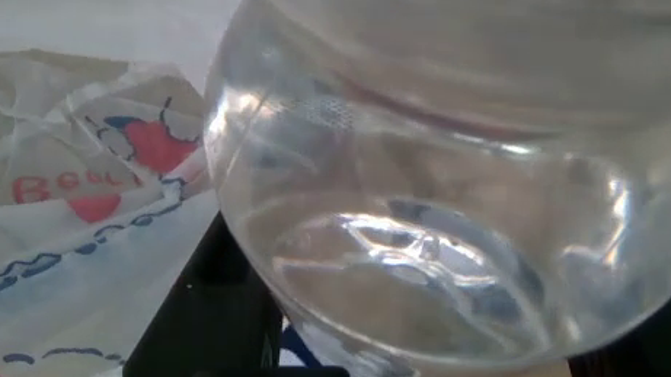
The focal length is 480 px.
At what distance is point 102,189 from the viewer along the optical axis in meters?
0.257

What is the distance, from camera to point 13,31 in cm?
25.1

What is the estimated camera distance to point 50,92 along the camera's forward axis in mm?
269

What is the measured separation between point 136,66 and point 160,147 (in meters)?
0.051

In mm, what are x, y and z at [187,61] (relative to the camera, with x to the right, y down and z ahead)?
(-87, -75, 282)

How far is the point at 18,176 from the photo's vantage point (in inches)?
9.38

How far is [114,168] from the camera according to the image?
0.272 meters

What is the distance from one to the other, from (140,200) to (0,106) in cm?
8.5

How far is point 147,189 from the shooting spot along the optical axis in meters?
0.266

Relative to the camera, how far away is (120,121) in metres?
0.291

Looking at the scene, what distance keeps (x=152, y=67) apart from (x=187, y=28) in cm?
3.8

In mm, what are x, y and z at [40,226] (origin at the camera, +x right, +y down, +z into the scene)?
(-131, 16, 219)

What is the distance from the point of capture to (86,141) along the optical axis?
27.2 cm

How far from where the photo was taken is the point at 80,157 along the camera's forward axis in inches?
10.39

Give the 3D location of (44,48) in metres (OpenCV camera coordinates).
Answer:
(-0.157, -0.076, 0.260)
